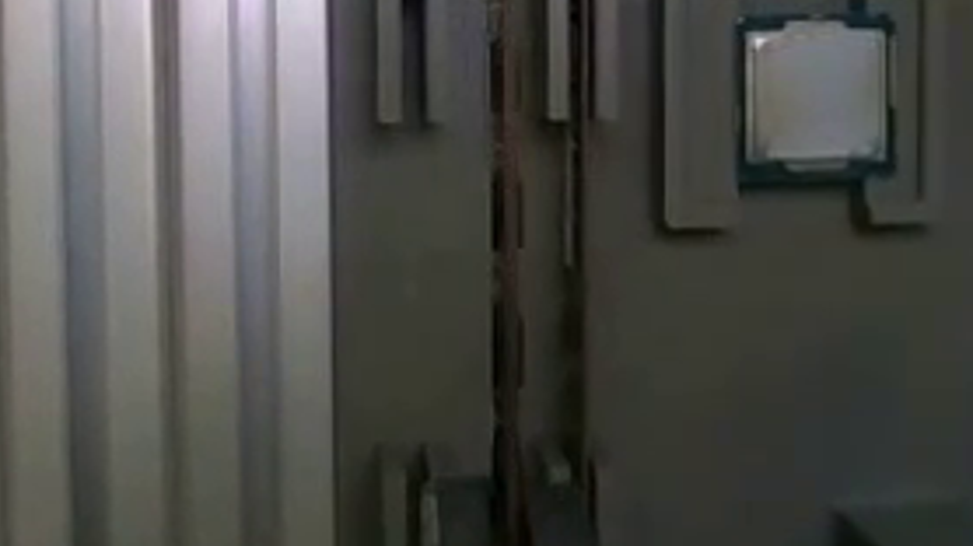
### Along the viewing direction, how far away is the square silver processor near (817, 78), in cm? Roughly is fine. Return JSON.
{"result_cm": 31}

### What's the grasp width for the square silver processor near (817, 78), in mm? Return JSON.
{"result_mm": 33}

